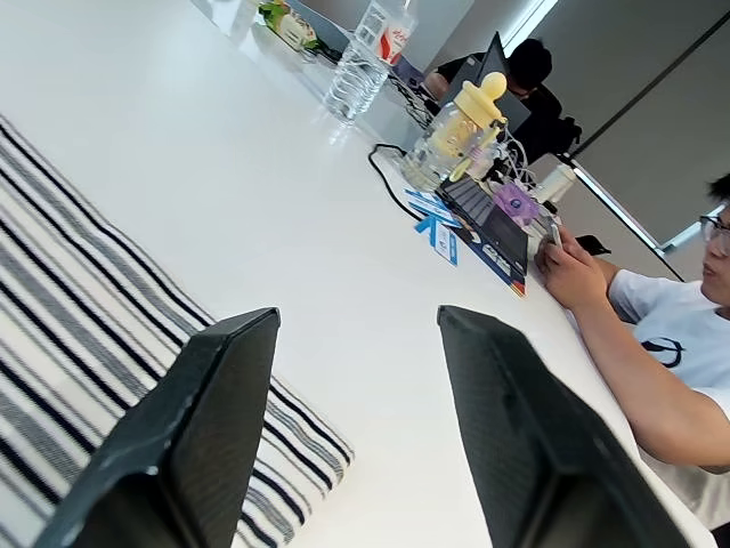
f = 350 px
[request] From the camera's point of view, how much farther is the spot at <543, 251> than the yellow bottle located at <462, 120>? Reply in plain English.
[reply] 6.6 in more distance.
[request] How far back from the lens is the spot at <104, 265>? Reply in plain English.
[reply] Somewhere near 7.3 in.
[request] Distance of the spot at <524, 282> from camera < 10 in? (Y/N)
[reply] N
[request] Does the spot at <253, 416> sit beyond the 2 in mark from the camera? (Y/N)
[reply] Y
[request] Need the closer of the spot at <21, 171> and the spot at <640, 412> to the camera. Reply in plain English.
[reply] Should be the spot at <21, 171>.
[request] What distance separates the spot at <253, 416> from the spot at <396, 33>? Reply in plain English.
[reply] Around 23.4 in, point to point.
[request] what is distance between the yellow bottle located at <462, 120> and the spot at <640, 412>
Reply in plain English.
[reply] I get 19.8 in.
